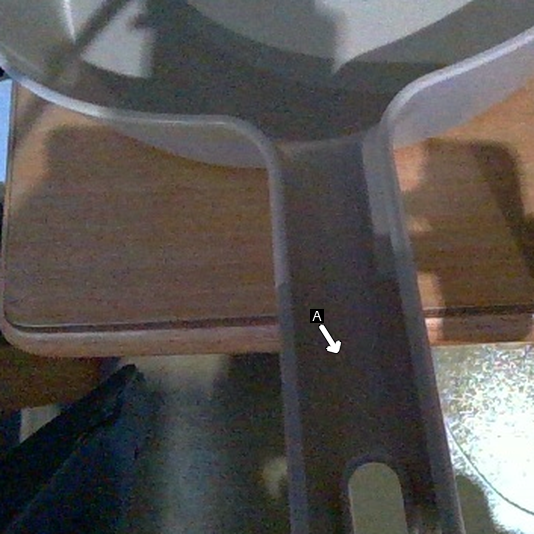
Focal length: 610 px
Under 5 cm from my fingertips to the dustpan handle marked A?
Yes.
